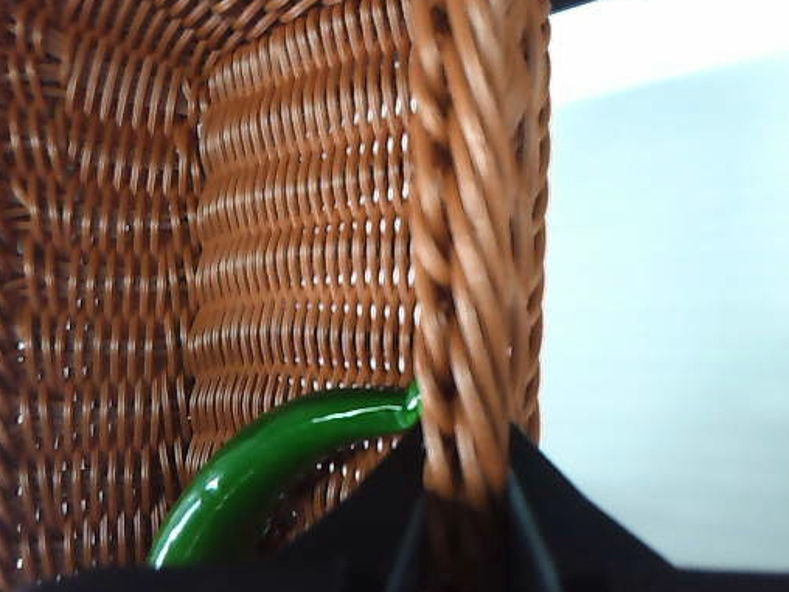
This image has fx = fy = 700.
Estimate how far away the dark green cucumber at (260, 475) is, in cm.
17.6
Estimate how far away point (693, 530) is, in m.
0.273
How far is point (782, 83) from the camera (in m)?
0.336
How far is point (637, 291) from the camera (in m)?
0.330
